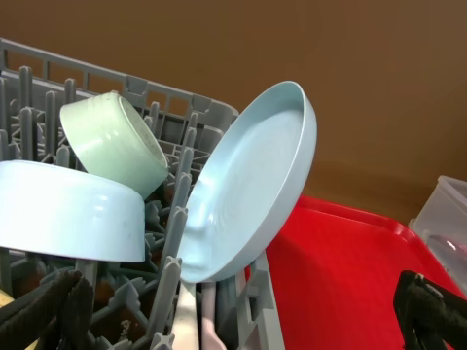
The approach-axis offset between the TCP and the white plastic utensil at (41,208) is 0.072m.
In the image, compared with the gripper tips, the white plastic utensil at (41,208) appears higher.
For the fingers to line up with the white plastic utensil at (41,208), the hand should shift 0.108m left.
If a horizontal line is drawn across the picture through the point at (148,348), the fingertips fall above it.
